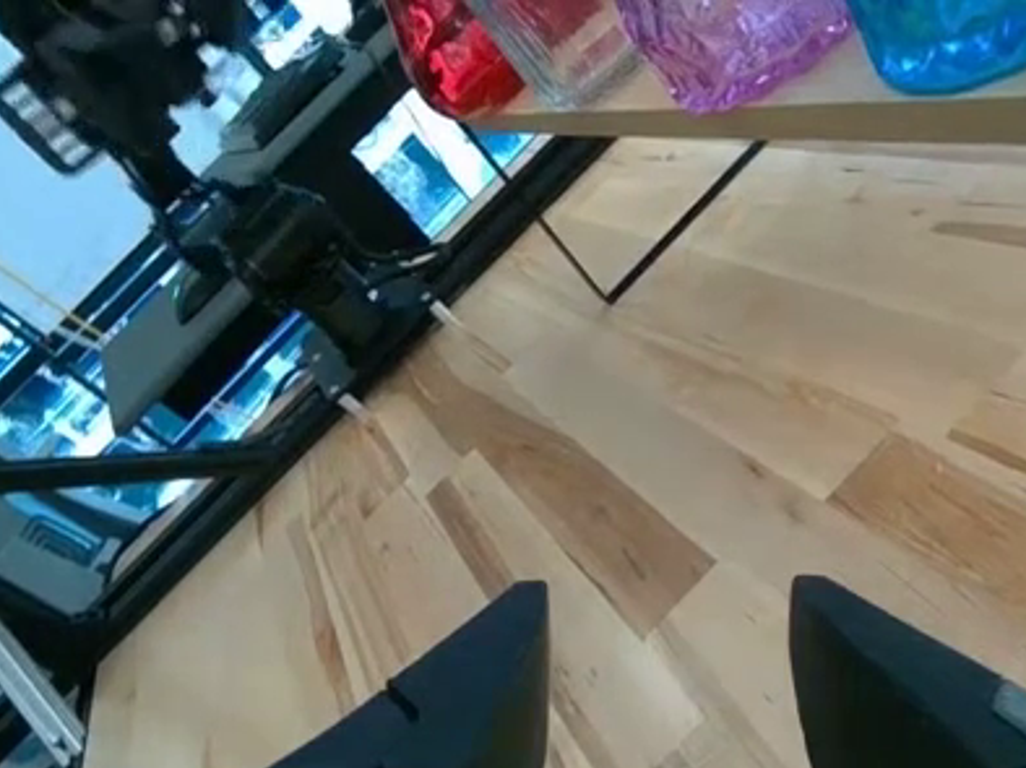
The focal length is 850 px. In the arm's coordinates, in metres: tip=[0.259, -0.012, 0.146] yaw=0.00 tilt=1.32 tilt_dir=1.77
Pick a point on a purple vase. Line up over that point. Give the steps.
Purple vase: at (722, 48)
Where the gripper would land: below the picture
Offset right in the picture ≈ 0.037 m
Offset up in the picture ≈ 0.167 m
Picture right, in the arm's axes = (cos(yaw), sin(yaw)) = (cos(0.00), sin(0.00)) = (1.000, 0.000)
Picture up, in the arm's axes = (-sin(yaw), cos(yaw)) = (0.000, 1.000)
Move = offset right * picture right + offset up * picture up = 0.037 * (1.000, 0.000) + 0.167 * (0.000, 1.000) = (0.037, 0.167) m
Goal = tip + move = (0.259, -0.012) + (0.037, 0.167) = (0.296, 0.155) m
Length of the move = sqrt(0.037^2 + 0.167^2) = 0.171 m
Already lined up (within 0.02 m)? 0.171 >= 0.02, so no
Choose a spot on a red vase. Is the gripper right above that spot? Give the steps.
Red vase: at (462, 76)
Where the gripper would land: below the picture
Offset right in the picture ≈ -0.072 m
Offset up in the picture ≈ 0.359 m
Picture right, in the arm's axes = (cos(yaw), sin(yaw)) = (cos(0.00), sin(0.00)) = (1.000, 0.000)
Picture up, in the arm's axes = (-sin(yaw), cos(yaw)) = (0.000, 1.000)
Move = offset right * picture right + offset up * picture up = -0.072 * (1.000, 0.000) + 0.359 * (0.000, 1.000) = (-0.072, 0.359) m
Goal = tip + move = (0.259, -0.012) + (-0.072, 0.359) = (0.187, 0.347) m
Length of the move = sqrt((-0.072)^2 + 0.359^2) = 0.366 m
Lined up (within 0.02 m)? 0.366 >= 0.02, so no
